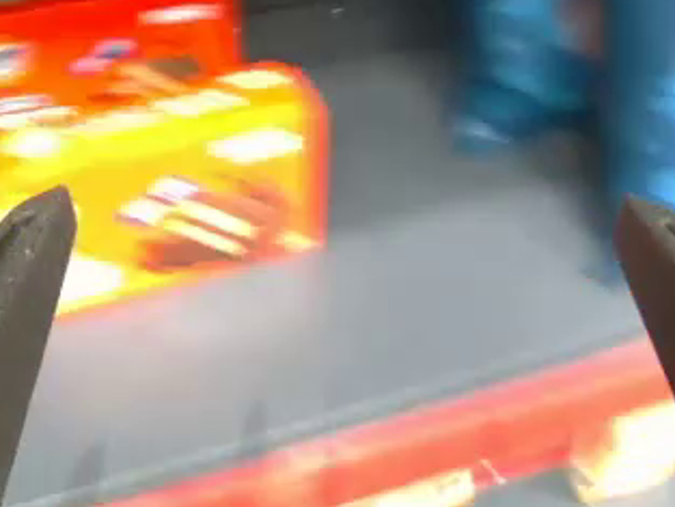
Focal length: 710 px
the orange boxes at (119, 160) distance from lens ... 31cm
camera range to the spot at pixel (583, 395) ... 34cm
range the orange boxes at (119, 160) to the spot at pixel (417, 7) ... 31cm
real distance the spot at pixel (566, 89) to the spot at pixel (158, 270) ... 28cm
